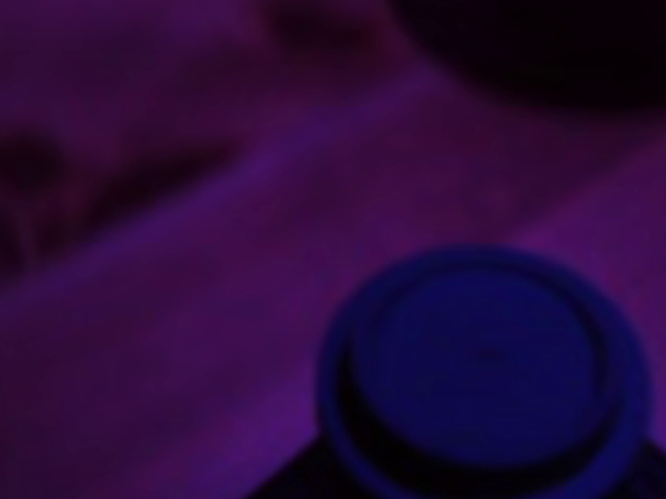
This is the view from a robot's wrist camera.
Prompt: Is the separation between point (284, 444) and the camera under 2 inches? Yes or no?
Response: No.

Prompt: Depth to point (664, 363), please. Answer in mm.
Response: It's 154 millimeters away.

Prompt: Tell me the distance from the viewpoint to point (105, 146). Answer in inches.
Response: Depth: 7.2 inches.

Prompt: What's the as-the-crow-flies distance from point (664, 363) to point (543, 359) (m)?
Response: About 0.077 meters apart.

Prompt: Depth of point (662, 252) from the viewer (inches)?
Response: About 6.6 inches.

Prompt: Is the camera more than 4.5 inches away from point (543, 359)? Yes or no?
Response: No.

